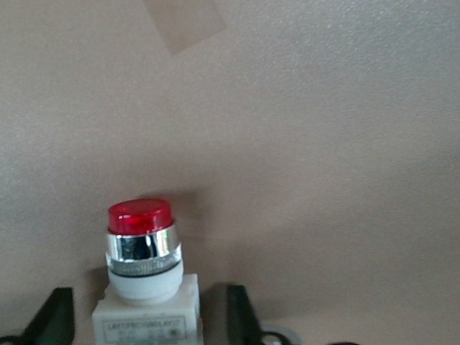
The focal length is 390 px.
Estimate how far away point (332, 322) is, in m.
0.154
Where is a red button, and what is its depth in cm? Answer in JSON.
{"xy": [141, 214], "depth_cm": 13.5}
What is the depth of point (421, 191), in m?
0.145
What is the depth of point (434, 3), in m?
0.136
